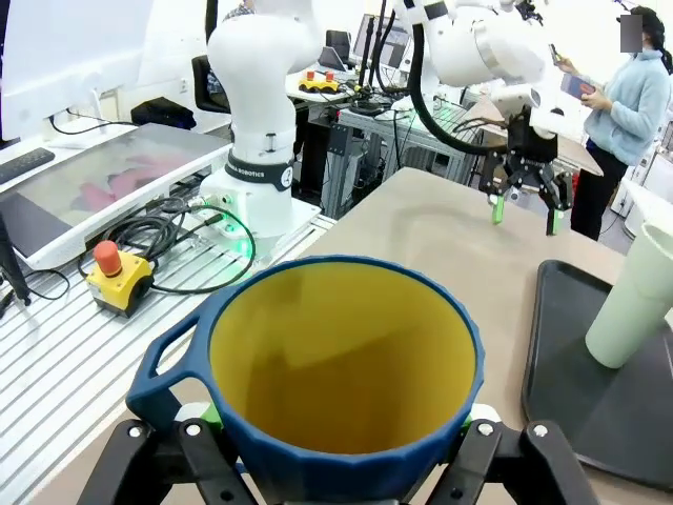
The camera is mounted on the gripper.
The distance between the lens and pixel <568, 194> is 0.499m.
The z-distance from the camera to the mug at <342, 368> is 0.149m.
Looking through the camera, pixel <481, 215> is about 0.622m away.
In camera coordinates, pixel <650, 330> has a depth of 0.316m.
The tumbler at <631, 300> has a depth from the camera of 0.319m.
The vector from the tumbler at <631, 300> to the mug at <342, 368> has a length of 0.354m.
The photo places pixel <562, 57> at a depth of 1.559m.
